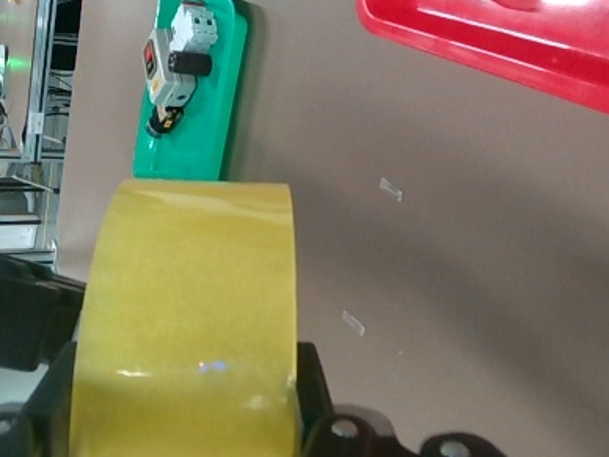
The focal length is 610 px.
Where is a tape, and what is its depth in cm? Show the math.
Pixel: (185, 423)
Edges: (77, 354), (294, 354)
Apparent span = 294 - 77 = 217 px
Physical span ≈ 5.3 cm
Depth = focal length · physical span / apparent span = 610 · 5.3 / 217 = 14.9 cm
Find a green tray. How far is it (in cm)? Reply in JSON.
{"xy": [189, 153], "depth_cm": 85.9}
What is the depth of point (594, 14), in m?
0.349
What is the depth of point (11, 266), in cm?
28.6
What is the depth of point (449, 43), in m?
0.421
